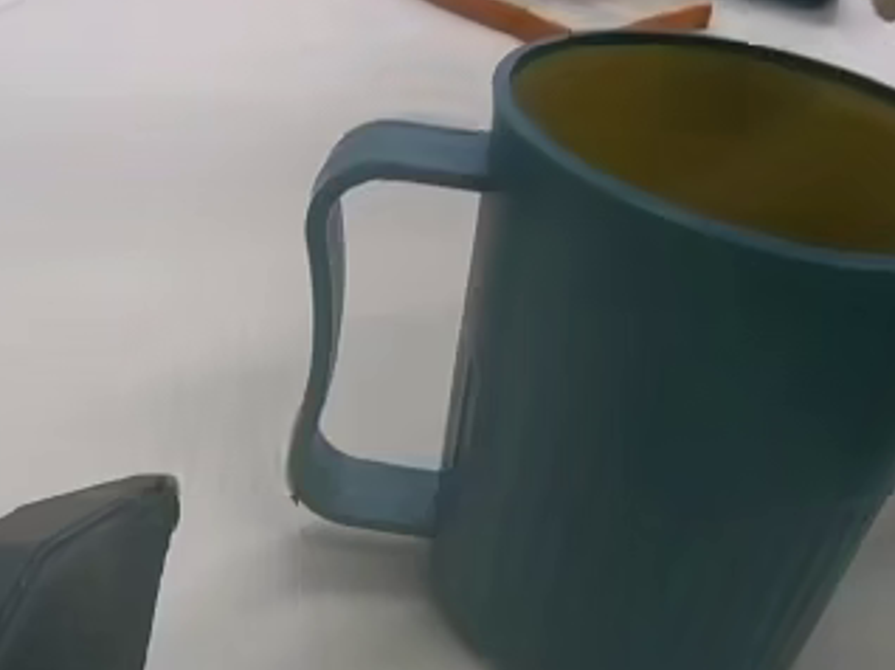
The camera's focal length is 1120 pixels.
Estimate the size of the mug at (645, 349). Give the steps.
Physical size ≈ 9.8 cm
Opposite edges: (328, 163), (889, 492)
Size in pixels = sqrt((889 - 328)^2 + (492 - 163)^2) = 650 px
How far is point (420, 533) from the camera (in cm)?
20.6
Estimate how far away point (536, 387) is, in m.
0.160
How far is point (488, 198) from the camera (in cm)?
16.3
